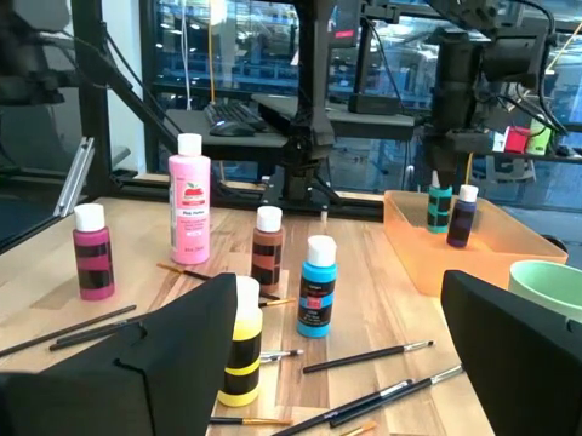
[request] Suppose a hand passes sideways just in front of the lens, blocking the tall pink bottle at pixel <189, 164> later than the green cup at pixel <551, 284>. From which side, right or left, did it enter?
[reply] right
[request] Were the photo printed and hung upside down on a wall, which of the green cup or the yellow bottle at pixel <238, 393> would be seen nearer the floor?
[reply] the green cup
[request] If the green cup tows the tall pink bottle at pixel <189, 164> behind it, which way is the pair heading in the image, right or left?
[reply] right
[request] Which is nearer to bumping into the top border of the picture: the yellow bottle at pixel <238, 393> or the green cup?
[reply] the green cup
